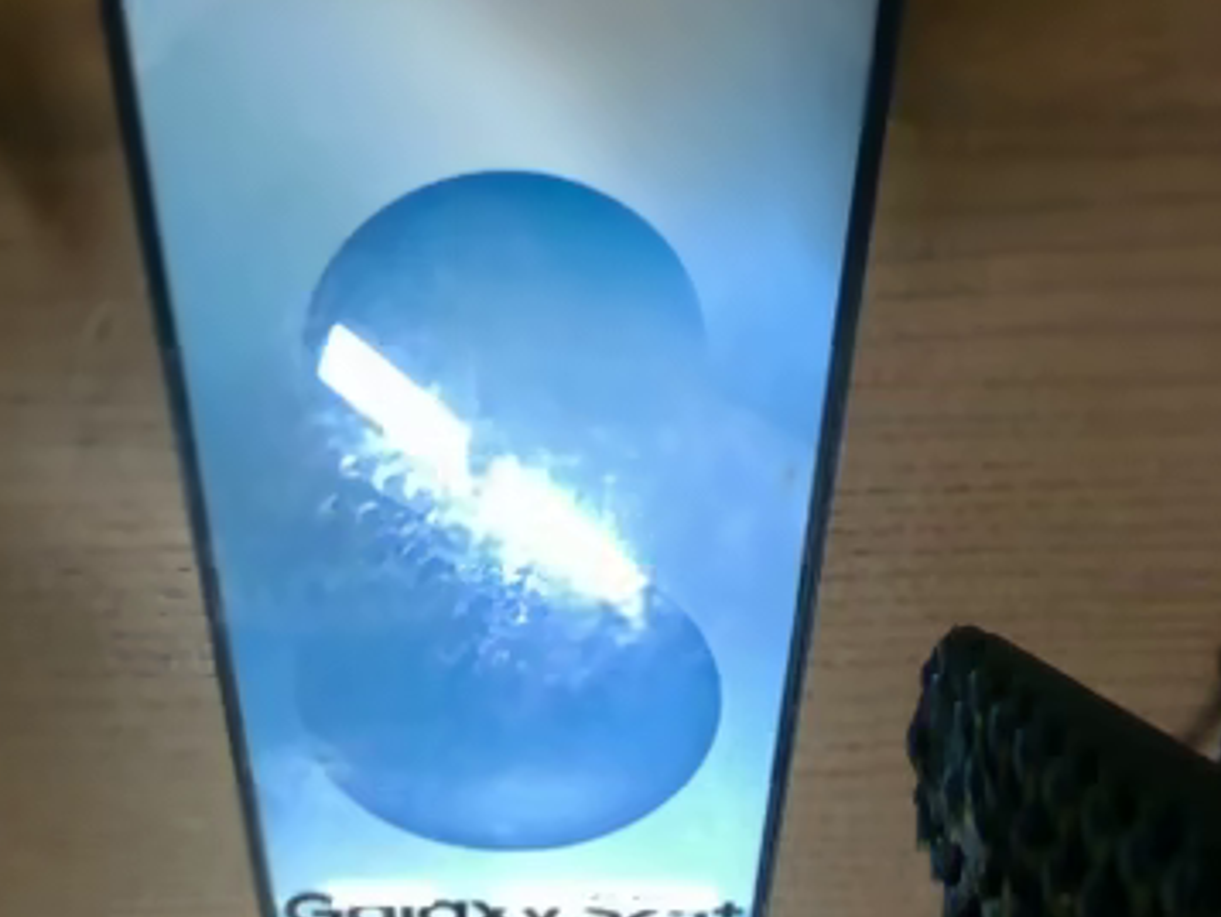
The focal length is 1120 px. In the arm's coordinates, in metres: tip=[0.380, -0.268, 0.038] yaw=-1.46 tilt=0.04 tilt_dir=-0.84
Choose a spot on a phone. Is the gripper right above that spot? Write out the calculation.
Phone: pixel (501, 100)
Going straight down, the gripper lands at: (428, 456)
Error right in the image ≈ 0.007 m
Error up in the image ≈ 0.043 m
Image right, in the arm's axes = (cos(yaw), sin(yaw)) = (cos(-1.46), sin(-1.46)) = (0.111, -0.994)
Image up, in the arm's axes = (-sin(yaw), cos(yaw)) = (0.994, 0.111)
Move = error right × image right + error up × image up = 0.007 × (0.111, -0.994) + 0.043 × (0.994, 0.111) = (0.044, -0.002) m
Goal = tip + move = (0.380, -0.268) + (0.044, -0.002) = (0.424, -0.270) m
Length of the move = √(0.044² + (-0.002)²) = 0.044 m
Lined up (within 0.02 m)? 0.044 ≥ 0.02, so no
